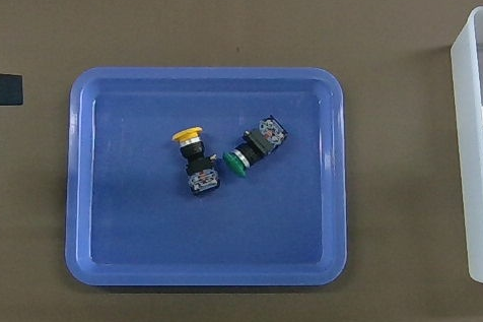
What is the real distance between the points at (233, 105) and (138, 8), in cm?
17.9
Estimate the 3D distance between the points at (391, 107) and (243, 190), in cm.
22.0
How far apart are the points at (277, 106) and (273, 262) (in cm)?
19.9
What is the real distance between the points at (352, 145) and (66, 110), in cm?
36.5
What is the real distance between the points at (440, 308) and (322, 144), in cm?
25.0
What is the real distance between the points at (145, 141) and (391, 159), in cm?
31.4
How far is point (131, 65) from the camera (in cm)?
88.9
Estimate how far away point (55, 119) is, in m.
0.889
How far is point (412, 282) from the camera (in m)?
0.864
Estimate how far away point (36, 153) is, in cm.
88.3
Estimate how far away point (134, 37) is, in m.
0.903
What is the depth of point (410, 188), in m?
0.884
